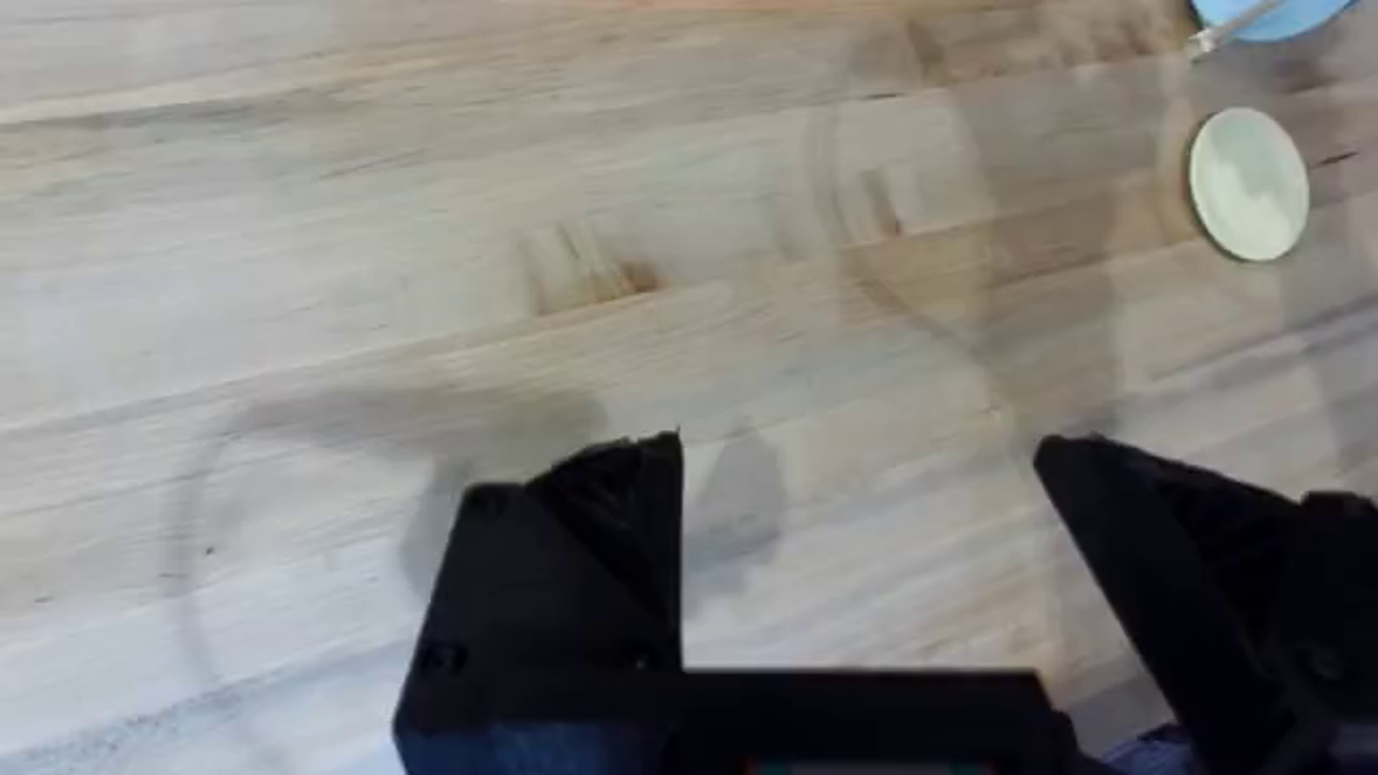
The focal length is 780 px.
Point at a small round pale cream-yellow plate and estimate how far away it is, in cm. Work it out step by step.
Pixel: (1252, 186)
Edges: (1248, 108), (1248, 259)
Span in pixels = 259 - 108 = 151 px
Actual span ≈ 11.4 cm
Depth = focal length · actual span / span in pixels = 780 · 11.4 / 151 = 58.9 cm
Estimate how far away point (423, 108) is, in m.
0.414
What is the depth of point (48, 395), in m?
0.356
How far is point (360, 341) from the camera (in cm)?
39.6
